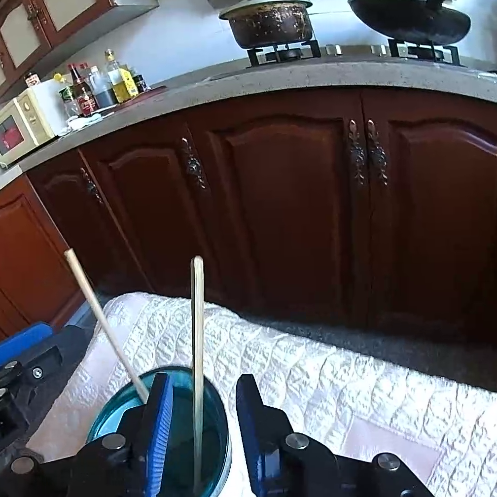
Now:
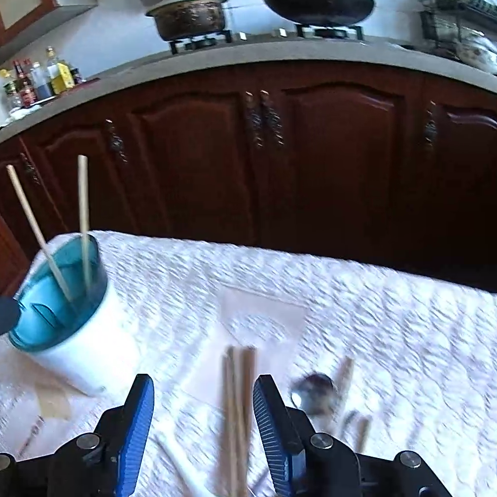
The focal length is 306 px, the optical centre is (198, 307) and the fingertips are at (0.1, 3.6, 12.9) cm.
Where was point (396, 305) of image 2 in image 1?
out of view
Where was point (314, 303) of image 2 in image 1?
[451, 448]
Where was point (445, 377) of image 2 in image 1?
out of view
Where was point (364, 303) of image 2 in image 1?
out of view
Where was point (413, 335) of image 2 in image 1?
out of view
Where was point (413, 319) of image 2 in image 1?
out of view
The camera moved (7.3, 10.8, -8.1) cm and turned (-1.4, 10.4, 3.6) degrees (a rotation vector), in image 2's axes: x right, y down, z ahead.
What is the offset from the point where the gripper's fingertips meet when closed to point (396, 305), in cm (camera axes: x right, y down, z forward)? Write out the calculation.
Same point in image 1: out of view, so can't triangulate
Estimated depth ≈ 25.7 cm
Right of the camera ≈ 19.7 cm
Down from the camera ≈ -0.2 cm
From the fingertips = (right, down, depth) − fingertips = (19.7, -0.2, 25.7) − (0.1, 3.6, 12.9) = (19.6, -3.8, 12.8) cm
Would the fingertips close on that exact spot? no
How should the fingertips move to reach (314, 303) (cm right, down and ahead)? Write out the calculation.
Same point in image 1: (451, 448)
Lens distortion: too large to triangulate
Estimated depth ≈ 29.5 cm
Right of the camera ≈ 11.8 cm
Down from the camera ≈ -0.4 cm
From the fingertips = (right, down, depth) − fingertips = (11.8, -0.4, 29.5) − (0.1, 3.6, 12.9) = (11.7, -4.0, 16.6) cm
Would the fingertips close on that exact spot? no
